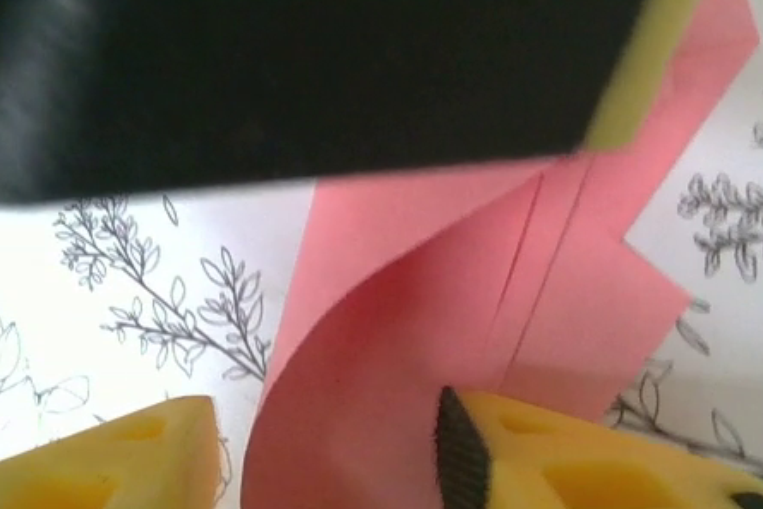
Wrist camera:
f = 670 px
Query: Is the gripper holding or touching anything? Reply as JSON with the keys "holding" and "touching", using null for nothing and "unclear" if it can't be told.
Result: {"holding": null, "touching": "unclear"}
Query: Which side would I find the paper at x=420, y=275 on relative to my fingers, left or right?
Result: right
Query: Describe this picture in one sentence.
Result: A close-up from a gripper camera shows a pink sheet, curled and creased, on a white surface printed with dark leafy branches.
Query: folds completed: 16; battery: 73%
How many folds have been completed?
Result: 16 folds
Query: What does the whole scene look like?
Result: A pink sheet with a curled part and straight creases lies on a white surface decorated with line drawings of leafy branches. Two yellow gripper fingers reach in from the bottom, one with a dark ridged pad. A blurry black shape with a yellowish edge covers much of the top.
